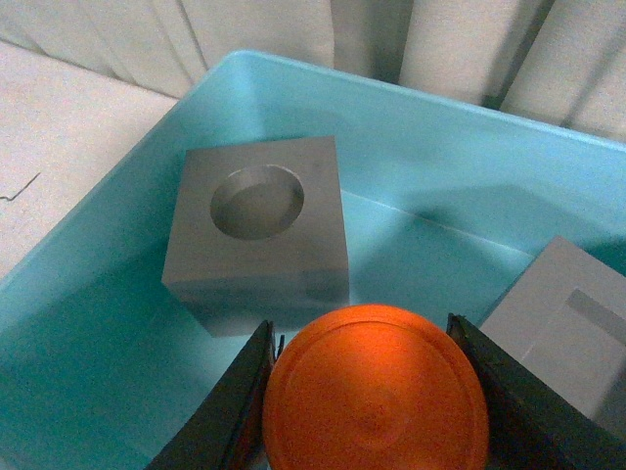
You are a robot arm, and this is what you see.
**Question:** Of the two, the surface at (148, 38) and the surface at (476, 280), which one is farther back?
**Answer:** surface at (148, 38)

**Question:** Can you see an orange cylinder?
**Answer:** yes

